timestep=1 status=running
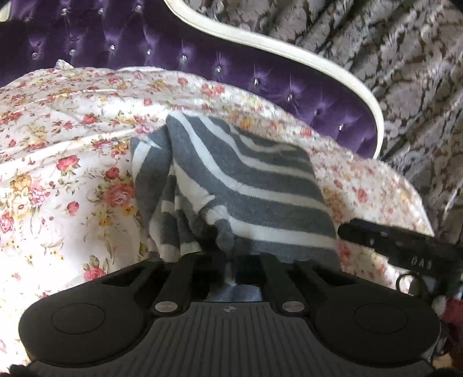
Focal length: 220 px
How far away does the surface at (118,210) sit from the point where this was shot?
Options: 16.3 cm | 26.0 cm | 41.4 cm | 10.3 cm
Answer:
16.3 cm
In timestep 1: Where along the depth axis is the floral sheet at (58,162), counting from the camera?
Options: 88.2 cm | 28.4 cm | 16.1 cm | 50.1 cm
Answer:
16.1 cm
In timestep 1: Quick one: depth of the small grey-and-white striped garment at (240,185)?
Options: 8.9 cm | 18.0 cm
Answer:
18.0 cm
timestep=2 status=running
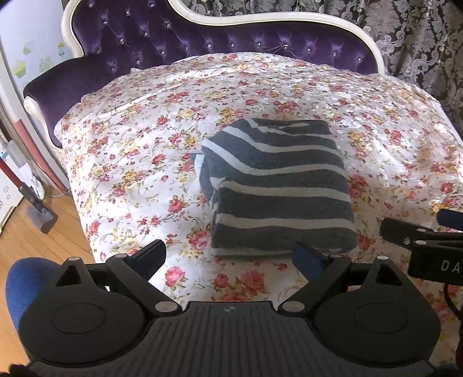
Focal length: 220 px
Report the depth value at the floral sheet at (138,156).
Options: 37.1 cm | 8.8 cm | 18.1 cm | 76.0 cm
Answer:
37.1 cm
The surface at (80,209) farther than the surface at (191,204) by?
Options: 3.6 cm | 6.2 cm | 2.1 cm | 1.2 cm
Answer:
6.2 cm
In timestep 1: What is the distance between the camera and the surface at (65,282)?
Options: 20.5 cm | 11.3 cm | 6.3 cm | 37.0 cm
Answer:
11.3 cm
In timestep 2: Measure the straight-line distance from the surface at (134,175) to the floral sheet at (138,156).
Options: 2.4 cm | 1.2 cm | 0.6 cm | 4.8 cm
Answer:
4.8 cm
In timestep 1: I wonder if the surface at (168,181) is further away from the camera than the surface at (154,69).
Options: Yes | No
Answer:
No
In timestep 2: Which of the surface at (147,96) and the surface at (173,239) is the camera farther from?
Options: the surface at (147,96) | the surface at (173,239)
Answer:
the surface at (147,96)
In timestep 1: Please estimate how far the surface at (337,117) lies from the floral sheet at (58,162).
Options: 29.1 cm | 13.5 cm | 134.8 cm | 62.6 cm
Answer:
62.6 cm
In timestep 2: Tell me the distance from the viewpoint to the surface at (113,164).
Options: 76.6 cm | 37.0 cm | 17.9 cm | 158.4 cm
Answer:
37.0 cm
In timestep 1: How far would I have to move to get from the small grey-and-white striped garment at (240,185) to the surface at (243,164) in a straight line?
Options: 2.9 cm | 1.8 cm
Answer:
2.9 cm
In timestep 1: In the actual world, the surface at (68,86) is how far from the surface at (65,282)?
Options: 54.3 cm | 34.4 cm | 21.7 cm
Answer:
34.4 cm
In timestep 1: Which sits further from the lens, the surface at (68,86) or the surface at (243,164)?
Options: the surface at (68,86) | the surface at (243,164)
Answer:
the surface at (68,86)
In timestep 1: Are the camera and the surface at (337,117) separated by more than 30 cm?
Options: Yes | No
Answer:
Yes
